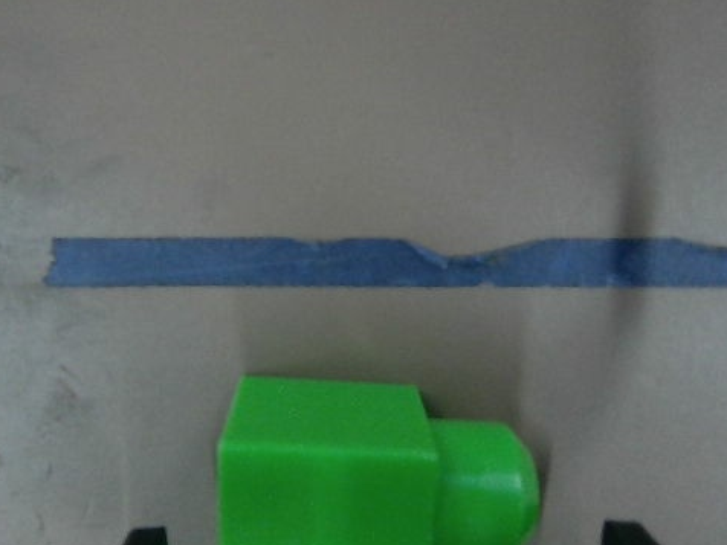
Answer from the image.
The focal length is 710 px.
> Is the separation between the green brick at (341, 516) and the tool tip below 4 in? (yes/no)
yes
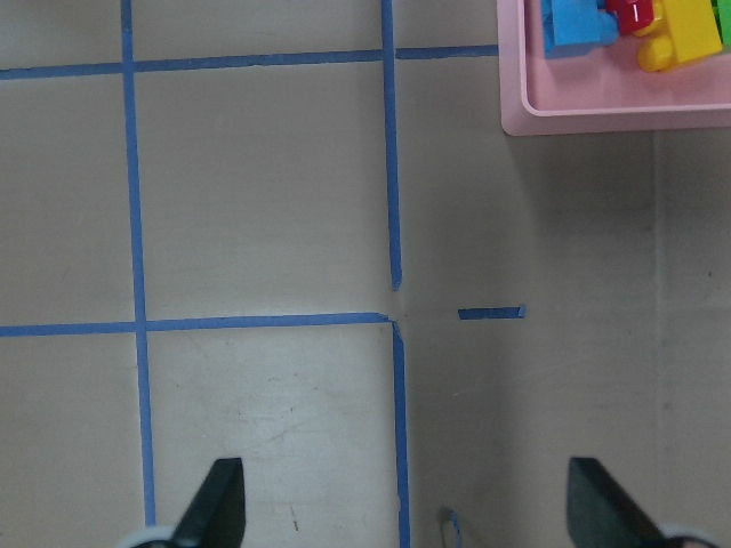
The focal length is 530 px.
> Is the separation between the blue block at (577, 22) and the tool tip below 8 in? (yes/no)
no
